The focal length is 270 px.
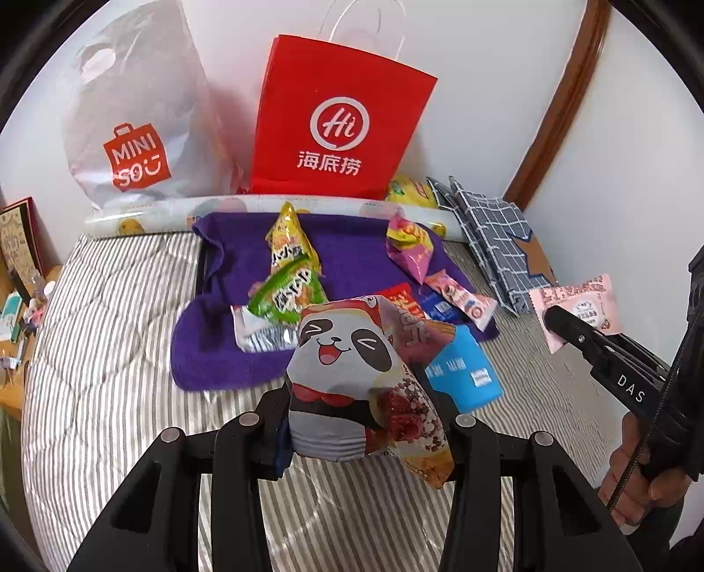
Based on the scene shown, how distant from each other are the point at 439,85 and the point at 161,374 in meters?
0.641

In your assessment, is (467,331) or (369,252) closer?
(467,331)

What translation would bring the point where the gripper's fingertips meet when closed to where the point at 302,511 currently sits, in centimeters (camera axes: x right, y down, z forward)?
(-4.2, 12.8, 2.7)

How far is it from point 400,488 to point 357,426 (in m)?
0.175

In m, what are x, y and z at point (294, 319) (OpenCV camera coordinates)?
(-0.051, 0.016, 0.214)

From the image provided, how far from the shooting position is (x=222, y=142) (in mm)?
305

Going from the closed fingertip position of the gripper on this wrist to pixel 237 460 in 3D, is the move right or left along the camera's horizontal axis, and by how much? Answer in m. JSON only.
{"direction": "left", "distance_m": 0.031}

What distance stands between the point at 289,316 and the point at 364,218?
0.753 ft

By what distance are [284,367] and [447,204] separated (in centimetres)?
47.5

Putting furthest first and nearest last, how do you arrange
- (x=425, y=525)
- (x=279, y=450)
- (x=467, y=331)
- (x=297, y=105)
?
1. (x=297, y=105)
2. (x=467, y=331)
3. (x=425, y=525)
4. (x=279, y=450)

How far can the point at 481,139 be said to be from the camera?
522 millimetres

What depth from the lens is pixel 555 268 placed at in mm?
589

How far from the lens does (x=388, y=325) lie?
0.368 feet

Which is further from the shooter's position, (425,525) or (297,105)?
(297,105)

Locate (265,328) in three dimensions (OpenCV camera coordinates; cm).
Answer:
(-8.1, 2.5, 22.8)

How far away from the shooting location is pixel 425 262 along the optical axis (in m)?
0.343

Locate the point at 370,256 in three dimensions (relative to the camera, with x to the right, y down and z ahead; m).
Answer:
(0.019, -0.061, 0.381)

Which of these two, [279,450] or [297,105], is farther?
[297,105]

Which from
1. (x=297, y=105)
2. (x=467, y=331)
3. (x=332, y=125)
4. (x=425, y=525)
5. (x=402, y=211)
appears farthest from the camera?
(x=402, y=211)

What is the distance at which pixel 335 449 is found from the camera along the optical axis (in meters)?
0.074

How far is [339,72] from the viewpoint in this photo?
10.12 inches

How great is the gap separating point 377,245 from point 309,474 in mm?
319

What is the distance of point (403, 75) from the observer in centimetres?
27.2

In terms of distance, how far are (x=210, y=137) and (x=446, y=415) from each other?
0.387 m

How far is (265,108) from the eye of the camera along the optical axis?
27.4cm

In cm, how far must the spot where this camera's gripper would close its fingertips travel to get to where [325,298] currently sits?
11.2

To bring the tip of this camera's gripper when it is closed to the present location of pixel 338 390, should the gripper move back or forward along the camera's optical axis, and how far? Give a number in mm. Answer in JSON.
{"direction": "back", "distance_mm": 55}
